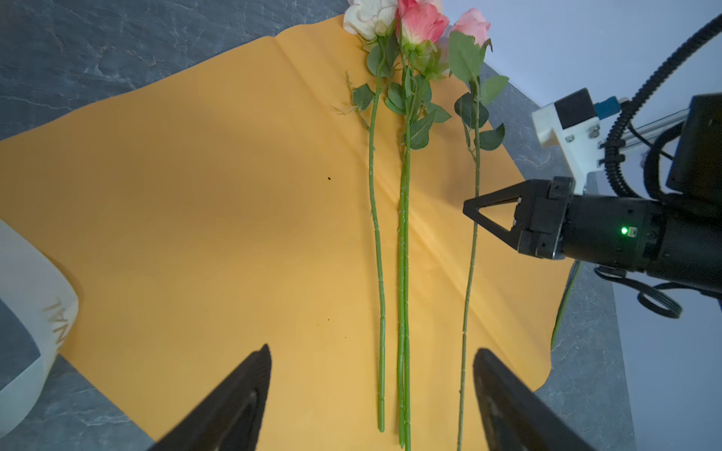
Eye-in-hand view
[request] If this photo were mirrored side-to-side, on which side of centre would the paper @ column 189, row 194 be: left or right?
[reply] right
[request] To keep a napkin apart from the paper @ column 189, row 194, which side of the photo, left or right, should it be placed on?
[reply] right
